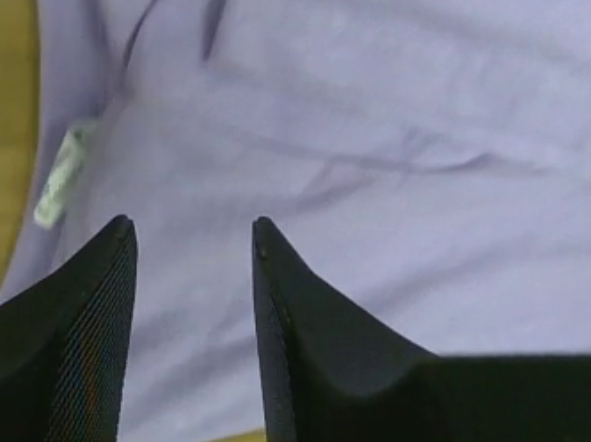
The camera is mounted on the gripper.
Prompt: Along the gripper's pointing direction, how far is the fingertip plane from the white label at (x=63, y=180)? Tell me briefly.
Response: The axial distance from the jaws to the white label at (x=63, y=180) is 3.4 centimetres.

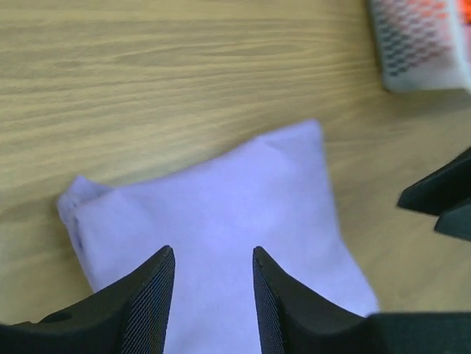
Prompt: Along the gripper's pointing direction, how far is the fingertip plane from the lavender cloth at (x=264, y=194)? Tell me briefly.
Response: The axial distance from the jaws to the lavender cloth at (x=264, y=194) is 11.6 centimetres.

